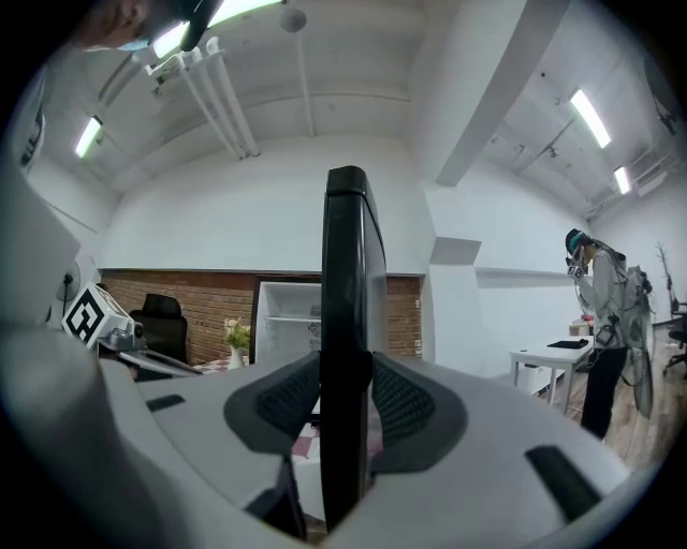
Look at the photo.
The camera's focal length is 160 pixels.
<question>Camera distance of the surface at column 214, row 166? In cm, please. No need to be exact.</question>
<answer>146</answer>
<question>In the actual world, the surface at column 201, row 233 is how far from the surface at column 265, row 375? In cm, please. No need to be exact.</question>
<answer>185</answer>
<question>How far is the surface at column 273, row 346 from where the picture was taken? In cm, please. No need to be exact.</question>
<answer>57</answer>
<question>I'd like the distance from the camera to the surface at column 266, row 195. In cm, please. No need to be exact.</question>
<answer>133</answer>
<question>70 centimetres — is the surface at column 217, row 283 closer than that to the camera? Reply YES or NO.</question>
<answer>NO</answer>
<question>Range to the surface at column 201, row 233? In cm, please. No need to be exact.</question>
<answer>123</answer>
